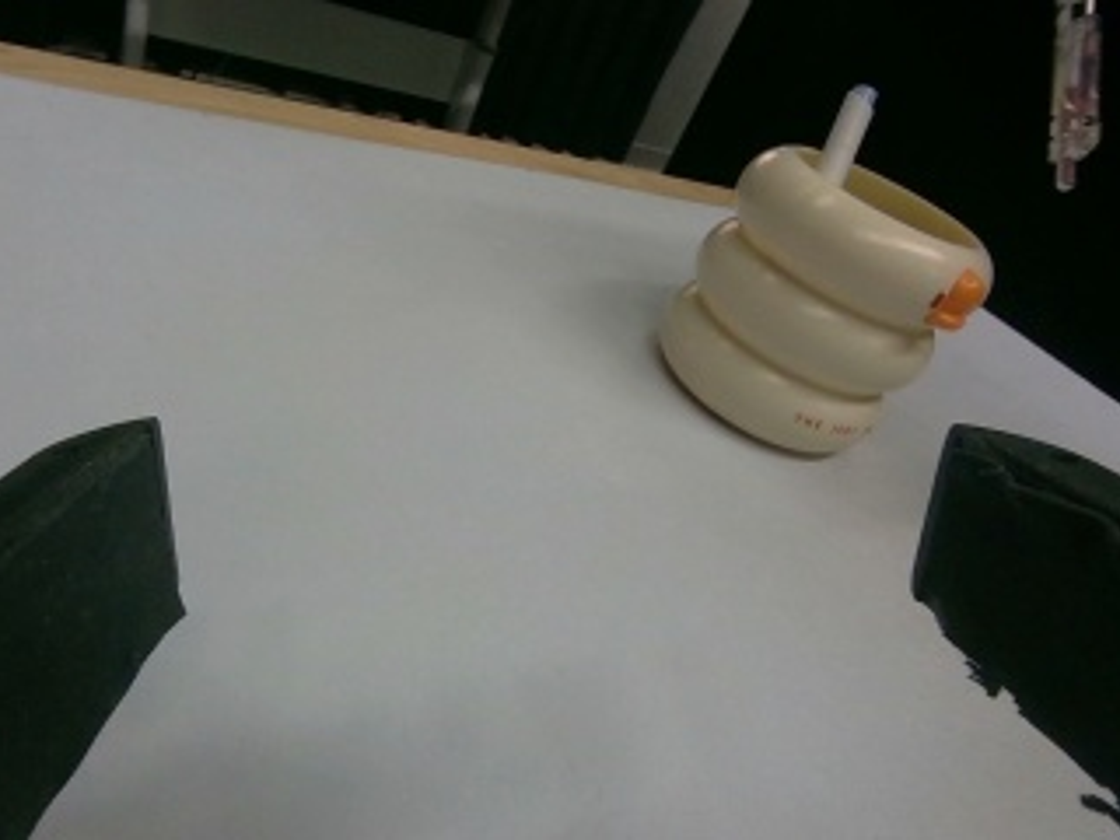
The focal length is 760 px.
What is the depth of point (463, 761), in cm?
16.4
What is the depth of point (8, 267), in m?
0.23
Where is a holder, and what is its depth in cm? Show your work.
Location: (813, 306)
Endpoints: (708, 242), (927, 367)
Span in the image = sqrt((927 - 708)^2 + (367 - 242)^2) = 252 px
Real span ≈ 9.7 cm
Distance from the camera = focal length * real span / span in the image = 760 * 9.7 / 252 = 29.3 cm
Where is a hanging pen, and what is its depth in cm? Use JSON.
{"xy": [1069, 89], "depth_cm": 24.6}
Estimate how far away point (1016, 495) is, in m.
0.08
